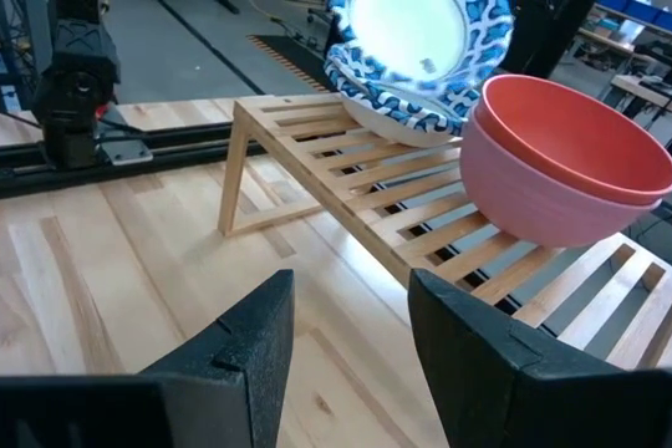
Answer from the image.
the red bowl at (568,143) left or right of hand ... right
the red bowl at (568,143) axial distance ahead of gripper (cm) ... 26.4
